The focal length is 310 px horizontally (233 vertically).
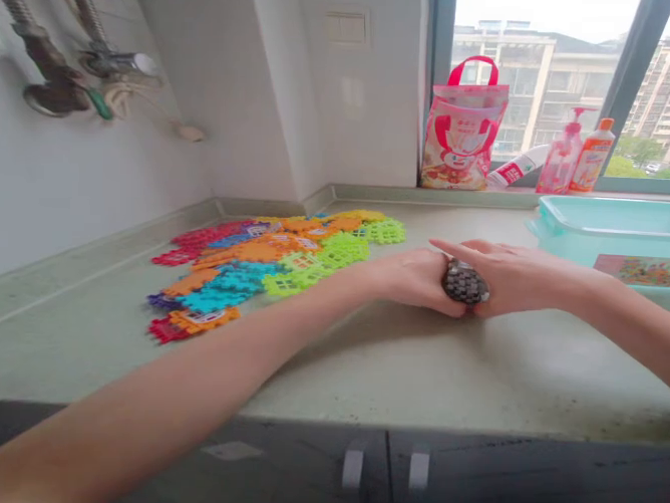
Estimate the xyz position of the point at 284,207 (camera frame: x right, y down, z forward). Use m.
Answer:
(-0.093, -0.115, 0.666)

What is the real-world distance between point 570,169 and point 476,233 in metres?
0.31

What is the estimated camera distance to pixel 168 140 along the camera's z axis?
596mm

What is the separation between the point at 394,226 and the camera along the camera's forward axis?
57.6 centimetres

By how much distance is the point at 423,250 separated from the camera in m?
0.37

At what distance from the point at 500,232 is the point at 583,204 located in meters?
0.39

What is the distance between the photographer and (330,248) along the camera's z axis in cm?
51.6

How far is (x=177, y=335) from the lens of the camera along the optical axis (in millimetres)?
388

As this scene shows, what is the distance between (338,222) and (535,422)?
0.47 meters

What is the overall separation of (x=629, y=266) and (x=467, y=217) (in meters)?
0.48

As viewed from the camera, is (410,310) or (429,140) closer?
(410,310)

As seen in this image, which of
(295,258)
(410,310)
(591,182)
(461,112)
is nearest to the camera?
(410,310)

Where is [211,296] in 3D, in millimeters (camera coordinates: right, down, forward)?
(-134, 67, 425)

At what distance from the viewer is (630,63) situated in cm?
46.9

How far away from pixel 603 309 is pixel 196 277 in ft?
1.45

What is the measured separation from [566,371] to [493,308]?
99 millimetres

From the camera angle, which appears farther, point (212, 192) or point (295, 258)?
point (212, 192)

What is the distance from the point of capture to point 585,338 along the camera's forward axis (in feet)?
0.91

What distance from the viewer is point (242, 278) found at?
44.7 centimetres

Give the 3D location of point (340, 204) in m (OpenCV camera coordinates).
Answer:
(0.014, -0.157, 0.801)

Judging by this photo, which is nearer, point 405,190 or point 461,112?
point 461,112

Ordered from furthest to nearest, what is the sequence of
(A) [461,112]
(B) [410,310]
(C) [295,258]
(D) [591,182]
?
1. (D) [591,182]
2. (A) [461,112]
3. (C) [295,258]
4. (B) [410,310]

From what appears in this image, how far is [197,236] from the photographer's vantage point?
0.62m
